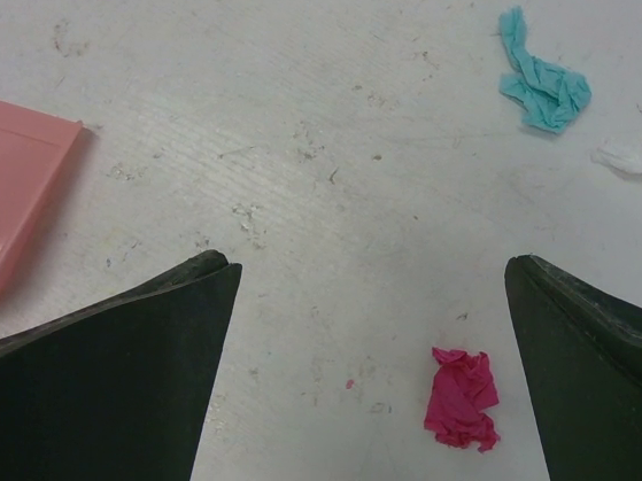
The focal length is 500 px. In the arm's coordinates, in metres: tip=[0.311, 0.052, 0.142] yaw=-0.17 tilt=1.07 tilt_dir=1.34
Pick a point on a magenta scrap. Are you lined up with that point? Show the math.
Magenta scrap: pixel (461, 395)
Where the gripper would land if lowered straight down: (346, 283)
Error right in the picture ≈ 0.060 m
Error up in the picture ≈ -0.060 m
Picture right, in the arm's axes = (cos(yaw), sin(yaw)) = (cos(-0.17), sin(-0.17)) = (0.986, -0.169)
Picture up, in the arm's axes = (-sin(yaw), cos(yaw)) = (0.169, 0.986)
Move = error right · picture right + error up · picture up = 0.060 · (0.986, -0.169) + (-0.060) · (0.169, 0.986) = (0.049, -0.069) m
Goal = tip + move = (0.311, 0.052) + (0.049, -0.069) = (0.360, -0.017) m
Distance to move = √(0.049² + (-0.069)²) = 0.085 m
Lined up (within 0.02 m)? 0.085 ≥ 0.02, so no
